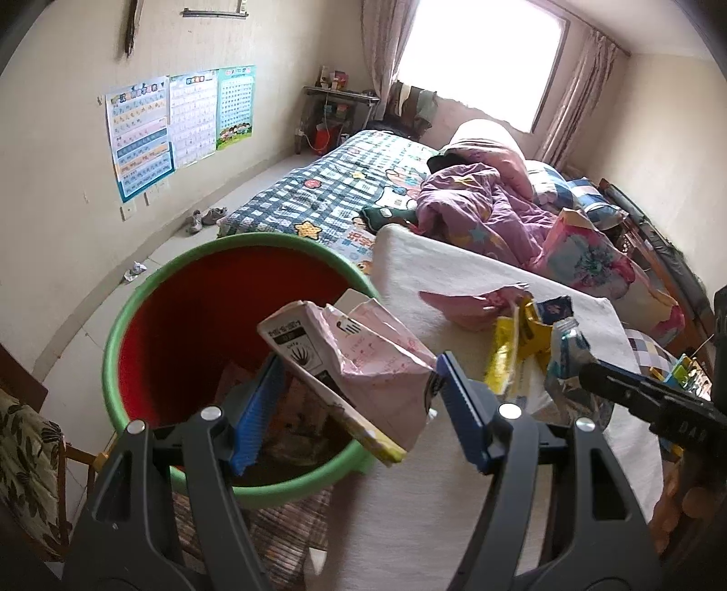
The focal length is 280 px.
Q: How far is the surface at (376, 190) from where the picture was taken (feet)? Round it. Digits only.
A: 4
Q: Say how far the surface at (236, 83) is from the surface at (362, 308). (Unit: feet) Round it. Digits only.
A: 7
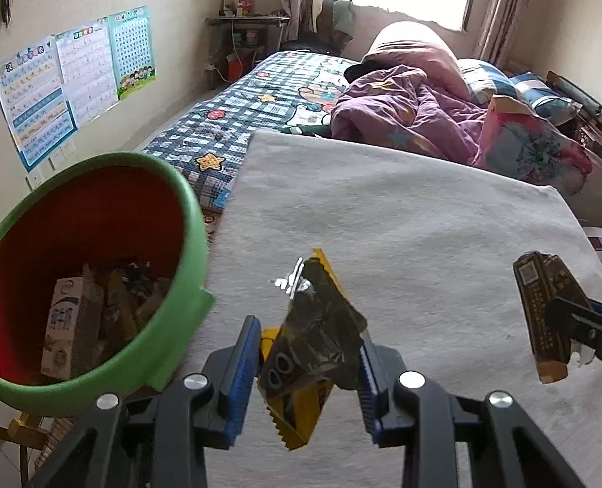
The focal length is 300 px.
Q: How far is the surface at (252, 43) from where the picture was taken (feet)? Round it. Digits only.
A: 8
Q: Say how far the surface at (286, 45) is from the surface at (282, 393). (Unit: feet) Round it. Digits only.
A: 9
